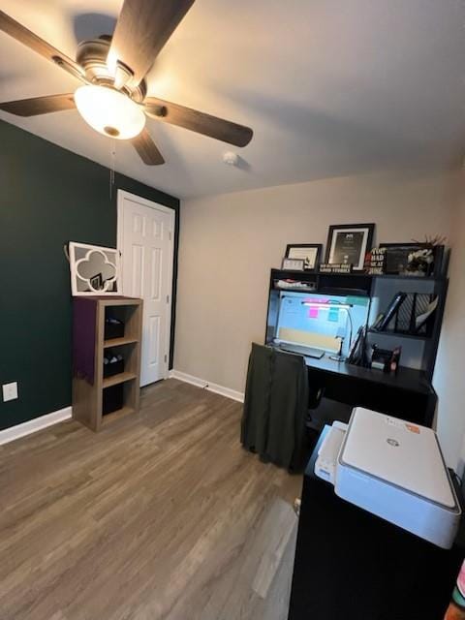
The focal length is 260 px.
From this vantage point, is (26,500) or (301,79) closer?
(301,79)

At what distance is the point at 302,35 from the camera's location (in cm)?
101

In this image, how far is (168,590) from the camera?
3.76ft

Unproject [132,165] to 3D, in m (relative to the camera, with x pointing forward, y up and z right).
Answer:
(2.34, 1.30, -0.90)

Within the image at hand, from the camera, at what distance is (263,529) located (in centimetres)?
145

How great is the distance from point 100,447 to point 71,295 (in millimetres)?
1293

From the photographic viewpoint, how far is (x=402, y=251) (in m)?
1.96

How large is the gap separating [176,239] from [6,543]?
2889 mm

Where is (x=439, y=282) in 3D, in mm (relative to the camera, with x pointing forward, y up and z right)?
(1871, 198, 1485)

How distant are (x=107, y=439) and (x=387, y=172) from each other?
3.14 m

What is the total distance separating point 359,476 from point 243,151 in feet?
6.78

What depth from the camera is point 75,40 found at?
1135mm

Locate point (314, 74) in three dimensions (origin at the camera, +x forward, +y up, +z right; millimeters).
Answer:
(1191, 1078, 374)

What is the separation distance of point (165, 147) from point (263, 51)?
42.5 inches

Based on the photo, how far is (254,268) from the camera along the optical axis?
2801mm

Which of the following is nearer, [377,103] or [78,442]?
[377,103]

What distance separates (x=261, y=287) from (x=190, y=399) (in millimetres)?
1459

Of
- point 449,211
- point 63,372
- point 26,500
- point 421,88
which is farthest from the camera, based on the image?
point 63,372

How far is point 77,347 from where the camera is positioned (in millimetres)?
2305

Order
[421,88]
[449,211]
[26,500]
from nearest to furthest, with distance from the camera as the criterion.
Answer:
[421,88]
[26,500]
[449,211]

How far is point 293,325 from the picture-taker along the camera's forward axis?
102 inches

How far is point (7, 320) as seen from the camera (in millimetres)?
1967
